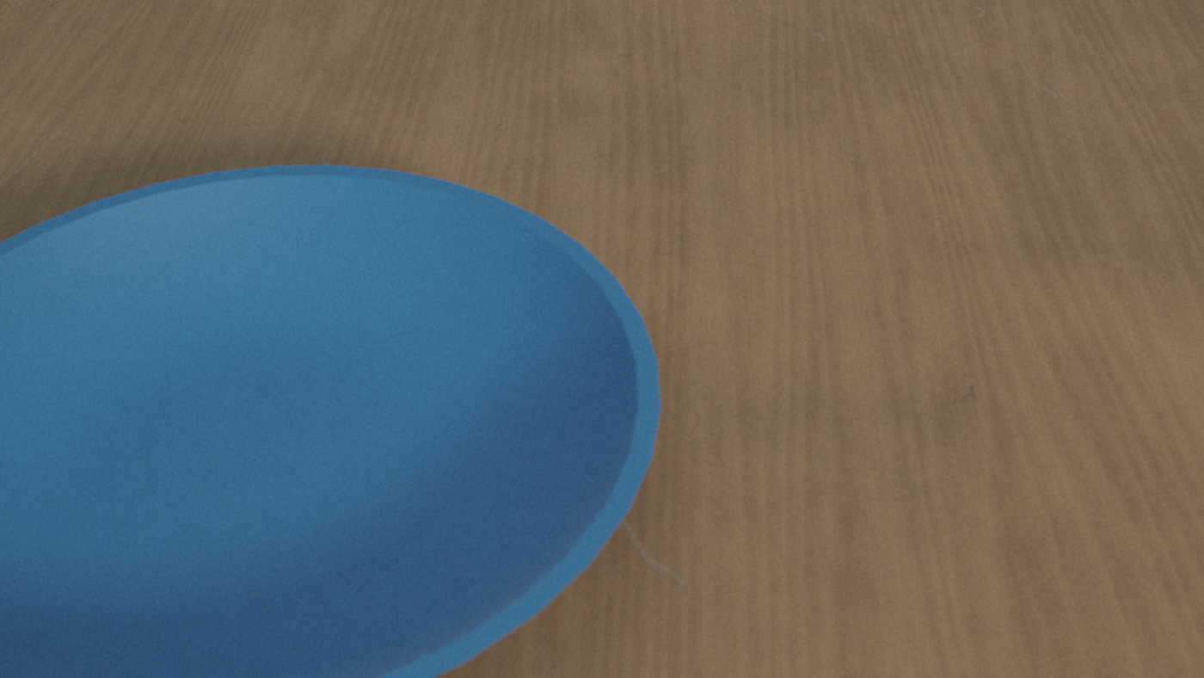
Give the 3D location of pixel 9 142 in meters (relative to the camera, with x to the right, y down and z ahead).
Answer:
(-0.116, -0.039, 0.280)

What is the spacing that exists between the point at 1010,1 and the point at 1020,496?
160mm

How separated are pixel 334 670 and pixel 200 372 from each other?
66 millimetres

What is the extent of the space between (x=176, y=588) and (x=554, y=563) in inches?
2.06

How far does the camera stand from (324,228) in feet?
0.762

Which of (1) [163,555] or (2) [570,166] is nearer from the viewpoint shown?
(1) [163,555]

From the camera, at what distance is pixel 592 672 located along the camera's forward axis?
181 mm

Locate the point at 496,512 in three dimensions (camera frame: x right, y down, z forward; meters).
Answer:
(-0.014, 0.024, 0.196)

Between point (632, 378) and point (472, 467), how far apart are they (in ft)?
0.092

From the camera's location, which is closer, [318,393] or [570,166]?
[318,393]

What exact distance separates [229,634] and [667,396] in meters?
0.076

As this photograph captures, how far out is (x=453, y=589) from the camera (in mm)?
185

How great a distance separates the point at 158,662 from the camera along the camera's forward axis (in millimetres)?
177

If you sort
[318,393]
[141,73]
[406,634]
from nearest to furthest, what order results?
[406,634]
[318,393]
[141,73]

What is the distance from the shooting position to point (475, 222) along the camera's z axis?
226mm

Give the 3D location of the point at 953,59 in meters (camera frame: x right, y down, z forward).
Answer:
(0.075, -0.060, 0.305)

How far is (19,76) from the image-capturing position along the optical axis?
300mm

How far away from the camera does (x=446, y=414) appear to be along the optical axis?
213mm

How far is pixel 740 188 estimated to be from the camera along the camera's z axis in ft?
0.875

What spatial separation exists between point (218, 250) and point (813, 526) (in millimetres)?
105

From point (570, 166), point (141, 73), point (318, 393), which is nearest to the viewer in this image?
point (318, 393)

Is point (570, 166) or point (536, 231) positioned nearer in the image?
point (536, 231)

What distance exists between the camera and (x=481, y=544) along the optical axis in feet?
0.628
